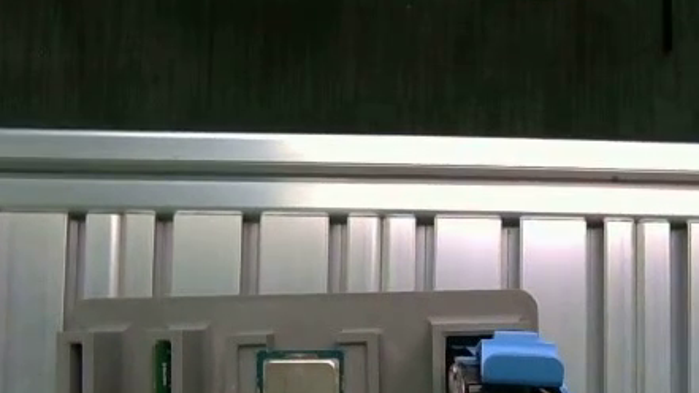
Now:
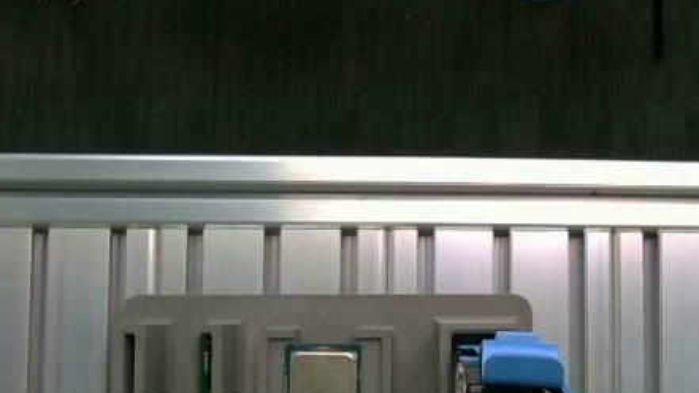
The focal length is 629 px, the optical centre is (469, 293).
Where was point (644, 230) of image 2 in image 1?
[671, 220]
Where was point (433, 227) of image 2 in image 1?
[434, 215]
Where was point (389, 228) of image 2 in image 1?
[383, 216]
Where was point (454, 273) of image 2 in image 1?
[456, 267]
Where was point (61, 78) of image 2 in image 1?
[49, 67]
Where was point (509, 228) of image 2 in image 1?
[519, 217]
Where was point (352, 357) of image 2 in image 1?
[333, 364]
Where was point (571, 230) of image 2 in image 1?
[589, 220]
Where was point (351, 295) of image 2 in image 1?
[335, 294]
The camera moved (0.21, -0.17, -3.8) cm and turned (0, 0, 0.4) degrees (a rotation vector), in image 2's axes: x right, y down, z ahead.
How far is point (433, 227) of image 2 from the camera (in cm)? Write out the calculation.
In image 1: (434, 215)
Lens distortion: small
Without the rotation = (434, 215) rotated by (0, 0, -0.4) degrees = (433, 215)
Parallax in y = 215 - 227 = -12 px
Pixels from centre = 215 - 293 = -78 px
Depth = (focal length · move down - pixels from centre · move ahead) / parallax = (629 · (-0.17) - (-78) · (-3.8)) / (-12) = (-106.93 - 296.4) / (-12) = -403.33 / (-12) = 33.6 cm
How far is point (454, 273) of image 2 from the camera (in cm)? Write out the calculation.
In image 1: (456, 267)
Lens distortion: small
Without the rotation = (456, 267) rotated by (0, 0, -0.4) degrees = (456, 267)
Parallax in y = 267 - 273 = -6 px, too small to triangulate
Depth ≈ 32.7 cm
